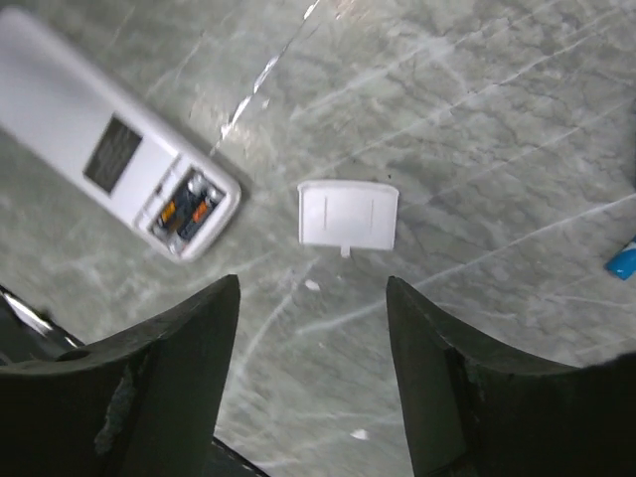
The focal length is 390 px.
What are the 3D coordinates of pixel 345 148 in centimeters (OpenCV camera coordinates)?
(1.0, -4.2, 18.9)

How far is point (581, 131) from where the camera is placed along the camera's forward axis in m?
0.174

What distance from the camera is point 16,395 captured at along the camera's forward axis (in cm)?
4.6

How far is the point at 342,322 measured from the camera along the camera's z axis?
0.221 m

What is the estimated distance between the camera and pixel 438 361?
7.8 centimetres

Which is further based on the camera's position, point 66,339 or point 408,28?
point 66,339

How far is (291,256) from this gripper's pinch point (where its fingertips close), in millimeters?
64

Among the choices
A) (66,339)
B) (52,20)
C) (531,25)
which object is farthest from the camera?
(66,339)

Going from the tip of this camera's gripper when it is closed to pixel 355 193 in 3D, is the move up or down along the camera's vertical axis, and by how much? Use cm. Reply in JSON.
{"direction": "up", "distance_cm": 4.0}

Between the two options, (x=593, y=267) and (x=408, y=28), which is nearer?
(x=408, y=28)

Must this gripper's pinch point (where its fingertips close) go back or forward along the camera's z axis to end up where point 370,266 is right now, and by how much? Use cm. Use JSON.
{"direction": "forward", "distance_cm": 5.8}

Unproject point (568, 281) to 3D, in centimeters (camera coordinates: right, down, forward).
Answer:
(12.4, 2.3, 19.7)

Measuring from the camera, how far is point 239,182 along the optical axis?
0.660 ft

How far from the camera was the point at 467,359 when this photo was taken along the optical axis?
71 mm

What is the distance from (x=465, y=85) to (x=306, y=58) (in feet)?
0.239

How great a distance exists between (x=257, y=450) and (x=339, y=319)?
118mm

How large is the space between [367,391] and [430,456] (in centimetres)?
15.6

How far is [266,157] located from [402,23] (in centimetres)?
8.7

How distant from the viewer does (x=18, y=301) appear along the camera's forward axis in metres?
0.245

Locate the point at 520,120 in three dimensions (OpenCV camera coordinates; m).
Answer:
(0.088, -0.052, 0.176)

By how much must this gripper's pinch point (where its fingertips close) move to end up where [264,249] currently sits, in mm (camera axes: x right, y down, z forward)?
(-27, -11, 63)

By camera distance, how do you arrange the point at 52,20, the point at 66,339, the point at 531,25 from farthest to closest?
1. the point at 66,339
2. the point at 52,20
3. the point at 531,25

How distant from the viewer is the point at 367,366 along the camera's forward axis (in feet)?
0.749

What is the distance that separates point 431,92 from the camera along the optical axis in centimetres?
17.6

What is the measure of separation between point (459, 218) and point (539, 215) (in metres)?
0.037

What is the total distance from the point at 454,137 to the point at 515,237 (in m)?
0.059

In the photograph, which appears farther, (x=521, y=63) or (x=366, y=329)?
(x=366, y=329)
